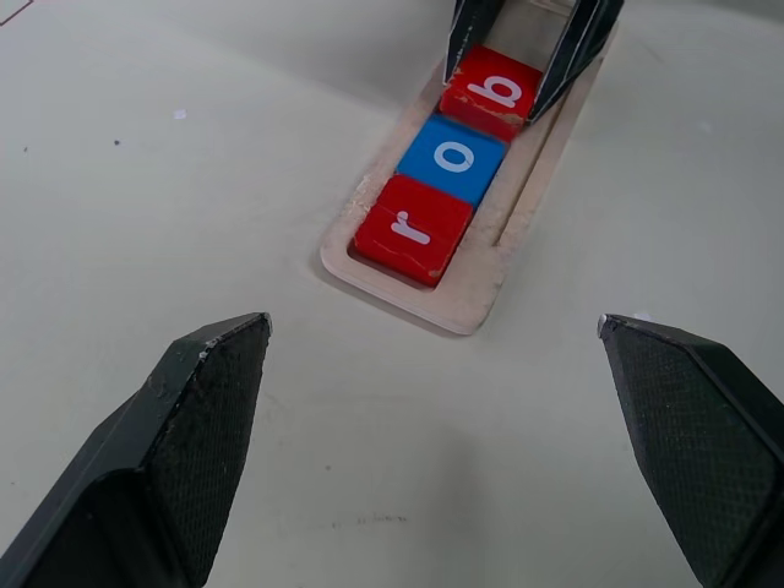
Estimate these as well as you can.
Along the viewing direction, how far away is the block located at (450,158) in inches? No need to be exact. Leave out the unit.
7
